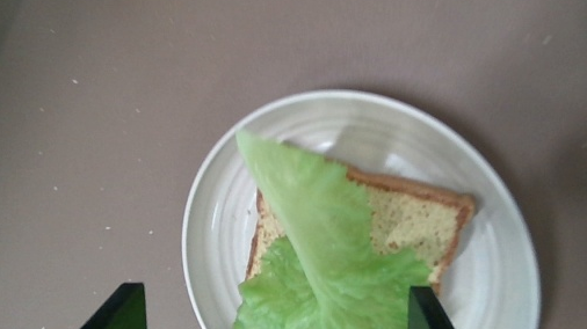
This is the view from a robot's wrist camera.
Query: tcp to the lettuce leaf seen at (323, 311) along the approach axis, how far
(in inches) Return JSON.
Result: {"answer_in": 1.9}
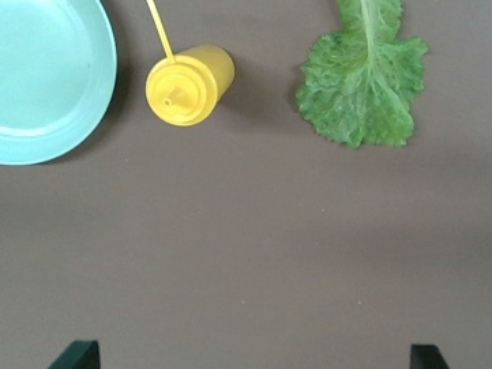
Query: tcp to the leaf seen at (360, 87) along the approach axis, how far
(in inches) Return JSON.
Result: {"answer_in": 12.6}
